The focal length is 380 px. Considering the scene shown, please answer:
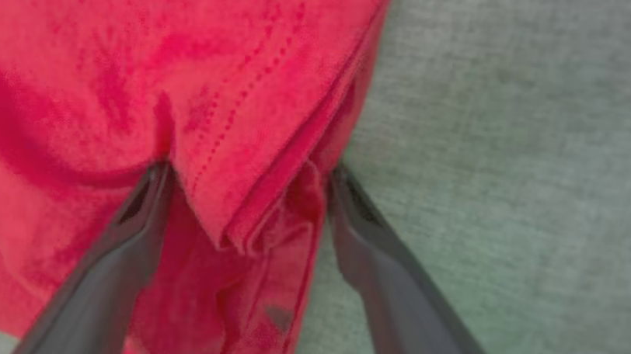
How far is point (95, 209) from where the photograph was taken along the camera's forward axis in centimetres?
9.8

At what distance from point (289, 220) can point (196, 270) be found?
1.20 inches

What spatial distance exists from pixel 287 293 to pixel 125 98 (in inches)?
2.67

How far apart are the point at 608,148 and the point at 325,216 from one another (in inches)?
2.45

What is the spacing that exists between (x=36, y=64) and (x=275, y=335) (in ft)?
0.332

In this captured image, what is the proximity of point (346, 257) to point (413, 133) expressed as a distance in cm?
3.2

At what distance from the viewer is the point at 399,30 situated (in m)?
0.087

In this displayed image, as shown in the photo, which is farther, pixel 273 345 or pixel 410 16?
pixel 273 345

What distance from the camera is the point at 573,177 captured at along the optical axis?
0.093 meters

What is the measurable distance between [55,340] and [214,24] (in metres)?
0.071

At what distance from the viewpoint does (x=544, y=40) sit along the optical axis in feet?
0.286

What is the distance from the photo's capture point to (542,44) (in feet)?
0.287

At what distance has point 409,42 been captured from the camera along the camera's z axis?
0.288 ft

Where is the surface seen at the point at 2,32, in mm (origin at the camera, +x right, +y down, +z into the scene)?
(-87, -40, 88)

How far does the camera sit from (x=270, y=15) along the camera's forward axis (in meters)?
0.081

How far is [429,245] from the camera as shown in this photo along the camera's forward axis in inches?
3.88

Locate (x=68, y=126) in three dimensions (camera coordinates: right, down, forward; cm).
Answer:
(-6.9, -1.4, 9.5)

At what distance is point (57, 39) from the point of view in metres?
0.089

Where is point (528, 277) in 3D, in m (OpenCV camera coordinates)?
(0.049, 0.023, 0.099)

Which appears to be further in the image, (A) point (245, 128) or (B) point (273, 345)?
(B) point (273, 345)

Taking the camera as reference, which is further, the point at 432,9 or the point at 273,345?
the point at 273,345
